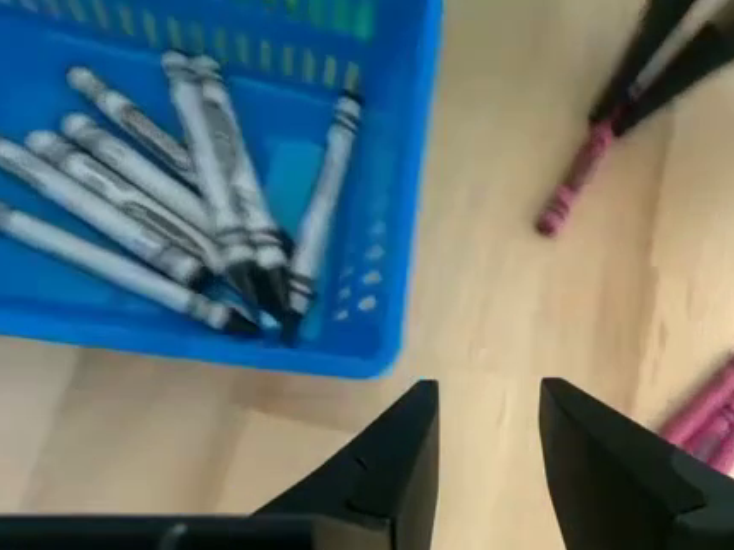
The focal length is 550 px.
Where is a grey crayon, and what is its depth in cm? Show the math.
Position in the image: (111, 101)
Endpoints: (73, 68), (193, 172)
Apparent size = sqrt((193 - 73)^2 + (172 - 68)^2) = 159 px
Real size ≈ 4.8 cm
Depth = focal length * real size / apparent size = 550 * 4.8 / 159 = 16.6 cm
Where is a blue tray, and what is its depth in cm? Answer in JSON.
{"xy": [301, 45], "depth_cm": 17.4}
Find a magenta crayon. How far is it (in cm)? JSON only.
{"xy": [688, 421], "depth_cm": 21.0}
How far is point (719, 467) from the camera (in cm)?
21.0
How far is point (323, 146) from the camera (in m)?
0.191
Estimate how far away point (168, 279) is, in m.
0.163
